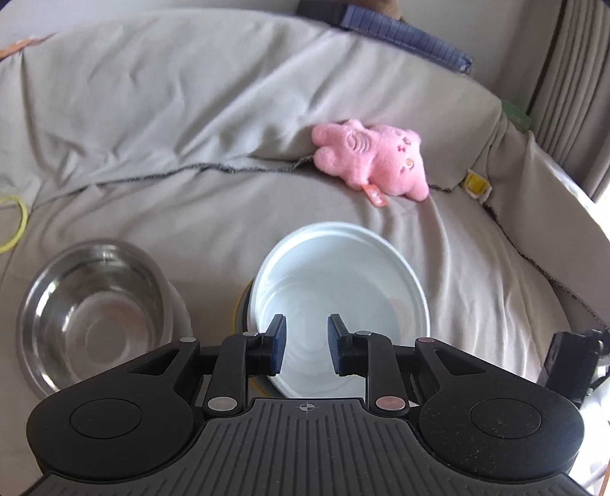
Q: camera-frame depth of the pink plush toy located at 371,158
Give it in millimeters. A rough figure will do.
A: 481
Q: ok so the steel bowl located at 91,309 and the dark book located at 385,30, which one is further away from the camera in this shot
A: dark book
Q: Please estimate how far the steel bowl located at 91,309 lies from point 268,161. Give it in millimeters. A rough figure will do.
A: 395
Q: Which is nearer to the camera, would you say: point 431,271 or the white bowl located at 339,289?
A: white bowl located at 339,289
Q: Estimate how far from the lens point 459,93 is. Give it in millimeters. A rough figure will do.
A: 531
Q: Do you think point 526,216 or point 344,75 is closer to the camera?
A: point 344,75
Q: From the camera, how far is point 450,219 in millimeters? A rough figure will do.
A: 527
